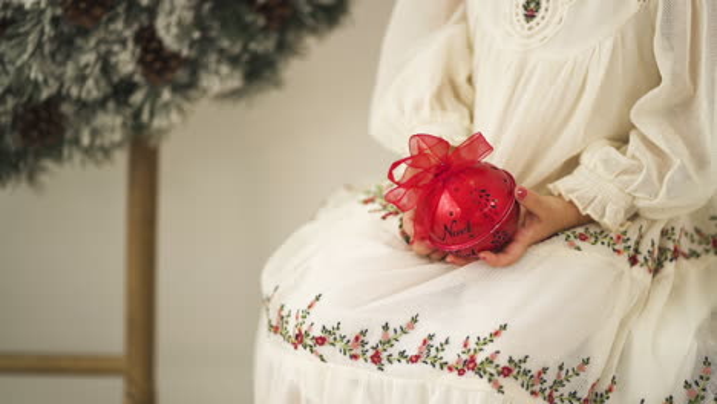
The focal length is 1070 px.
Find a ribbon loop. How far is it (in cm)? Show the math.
Position in the image: (431, 172)
Endpoints: (396, 205), (478, 132)
Apparent span = √((478 - 396)² + (205 - 132)²) = 110 px
Actual span ≈ 9.2 cm
Distance from the camera = focal length × actual span / apparent span = 1070 × 9.2 / 110 = 89.5 cm
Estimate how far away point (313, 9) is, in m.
1.229
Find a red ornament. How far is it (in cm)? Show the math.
Position in the image: (455, 196)
Endpoints: (409, 156), (509, 241)
Apparent span = √((509 - 409)² + (241 - 156)²) = 131 px
Actual span ≈ 10.6 cm
Distance from the camera = focal length × actual span / apparent span = 1070 × 10.6 / 131 = 86.6 cm
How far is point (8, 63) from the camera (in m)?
1.113
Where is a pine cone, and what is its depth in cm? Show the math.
Position in the image: (157, 57)
Endpoints: (141, 28), (169, 80)
Apparent span = √((169 - 141)² + (80 - 28)²) = 59 px
Actual span ≈ 6.3 cm
Distance from the camera = focal length × actual span / apparent span = 1070 × 6.3 / 59 = 114.3 cm
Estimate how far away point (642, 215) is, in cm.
94.0
